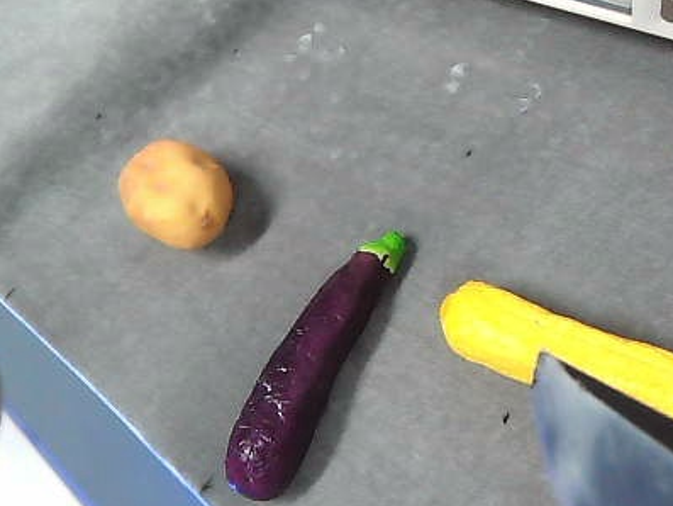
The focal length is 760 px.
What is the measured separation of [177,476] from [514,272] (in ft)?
0.711

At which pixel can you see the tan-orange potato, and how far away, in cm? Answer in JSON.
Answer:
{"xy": [175, 194], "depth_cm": 44.9}

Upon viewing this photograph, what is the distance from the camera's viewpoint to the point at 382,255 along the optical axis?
0.432 m

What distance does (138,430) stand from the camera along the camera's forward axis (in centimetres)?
44.3

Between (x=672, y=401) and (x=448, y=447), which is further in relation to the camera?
(x=448, y=447)

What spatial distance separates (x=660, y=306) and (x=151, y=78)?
1.311 feet

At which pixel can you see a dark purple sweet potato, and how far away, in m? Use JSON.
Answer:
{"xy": [311, 369], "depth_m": 0.396}

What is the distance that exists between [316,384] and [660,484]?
30.0 centimetres

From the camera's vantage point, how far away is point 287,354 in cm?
40.1

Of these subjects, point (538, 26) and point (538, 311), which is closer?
point (538, 311)

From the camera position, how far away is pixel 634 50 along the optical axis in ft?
1.556

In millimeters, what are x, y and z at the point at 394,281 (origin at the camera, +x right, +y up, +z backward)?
(33, -16, -444)

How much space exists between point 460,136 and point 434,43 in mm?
84

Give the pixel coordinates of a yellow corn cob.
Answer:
(587,359)

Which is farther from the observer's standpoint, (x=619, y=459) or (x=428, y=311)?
(x=428, y=311)

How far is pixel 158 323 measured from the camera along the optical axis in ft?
1.565

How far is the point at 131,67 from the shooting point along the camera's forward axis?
608 mm

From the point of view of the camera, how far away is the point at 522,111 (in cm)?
47.6

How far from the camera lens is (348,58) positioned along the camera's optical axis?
1.778 feet

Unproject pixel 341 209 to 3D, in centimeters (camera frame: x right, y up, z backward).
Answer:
(0.3, 2.7, -47.9)
